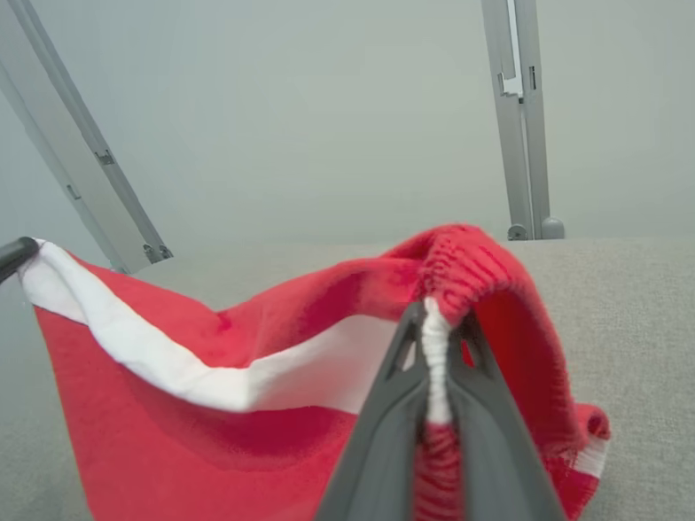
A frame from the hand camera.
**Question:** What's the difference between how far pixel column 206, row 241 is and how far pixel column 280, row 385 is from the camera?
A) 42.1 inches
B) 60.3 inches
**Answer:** A

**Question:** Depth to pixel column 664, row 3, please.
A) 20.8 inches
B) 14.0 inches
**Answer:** A

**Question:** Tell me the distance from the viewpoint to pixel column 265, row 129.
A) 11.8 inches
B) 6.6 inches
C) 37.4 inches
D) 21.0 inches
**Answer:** C

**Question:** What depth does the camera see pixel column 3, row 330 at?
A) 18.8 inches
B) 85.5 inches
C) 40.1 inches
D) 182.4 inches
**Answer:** C

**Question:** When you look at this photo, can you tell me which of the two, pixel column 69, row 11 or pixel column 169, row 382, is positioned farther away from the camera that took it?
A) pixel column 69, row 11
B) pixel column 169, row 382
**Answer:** A

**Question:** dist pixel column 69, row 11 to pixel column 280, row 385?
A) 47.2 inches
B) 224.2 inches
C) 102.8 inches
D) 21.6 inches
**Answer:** A

